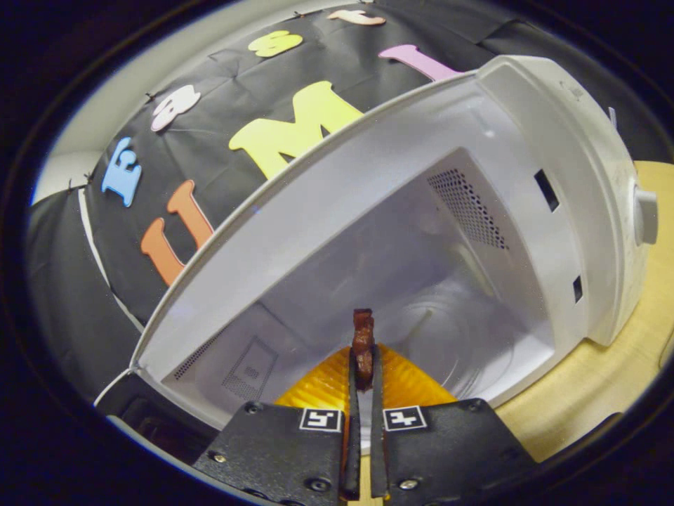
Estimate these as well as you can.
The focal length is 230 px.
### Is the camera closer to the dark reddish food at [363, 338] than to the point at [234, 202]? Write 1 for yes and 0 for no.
1

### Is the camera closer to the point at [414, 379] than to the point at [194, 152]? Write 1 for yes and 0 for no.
1

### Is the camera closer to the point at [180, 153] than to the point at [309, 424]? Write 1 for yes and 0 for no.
0

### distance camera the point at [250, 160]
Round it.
21 inches.

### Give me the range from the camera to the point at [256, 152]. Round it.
20 inches.

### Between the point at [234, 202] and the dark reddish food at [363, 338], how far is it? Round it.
22 inches.

